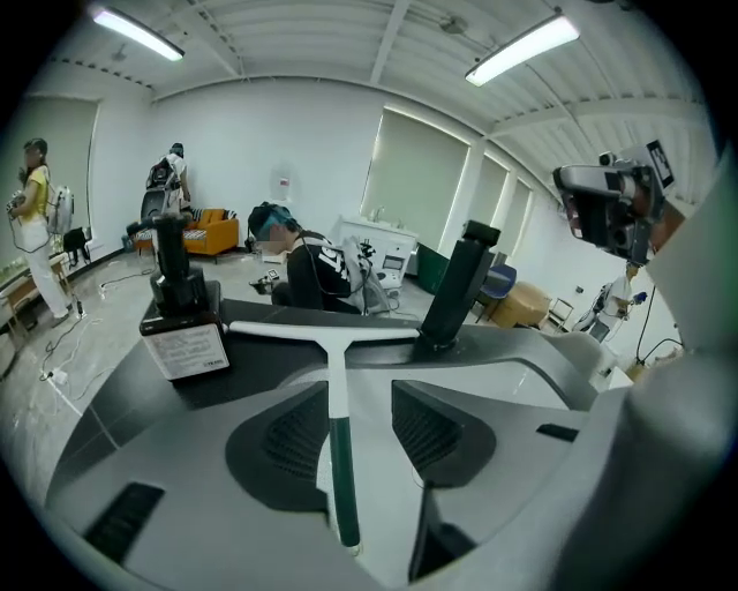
**Question:** Which object has the greater depth, the point at (x=225, y=206) or the point at (x=345, y=256)?
**Answer:** The point at (x=225, y=206) is farther.

**Question:** Tell me if the point at (x=231, y=256) is nearer to the camera than 4.4 metres.
**Answer:** Yes

**Question:** Give me the depth of the point at (x=418, y=167).
**Answer:** It's about 2.52 metres away.

**Question:** How far would I have to move to get from the point at (x=418, y=167) to the point at (x=225, y=206) in a straight line?
**Answer:** Roughly 3.32 metres in a straight line.

**Question:** how far apart the point at (x=257, y=151) and the point at (x=386, y=172)
**Answer:** Close to 2.09 metres.

**Question:** What's the depth of the point at (x=505, y=272) in this frame?
**Answer:** It's about 2.24 metres away.

**Question:** depth from camera for the point at (x=386, y=172)
**Answer:** Looks like 2.49 metres.

